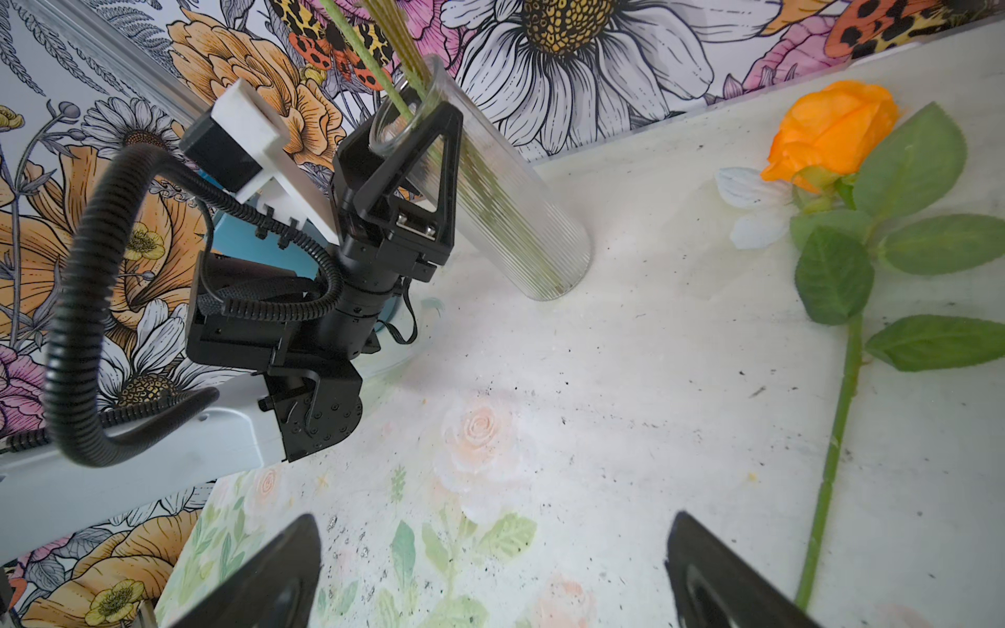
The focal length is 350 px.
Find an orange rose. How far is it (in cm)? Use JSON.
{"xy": [831, 131], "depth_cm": 22.5}
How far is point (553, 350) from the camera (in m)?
0.328
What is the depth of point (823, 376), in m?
0.212
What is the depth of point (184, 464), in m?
0.250
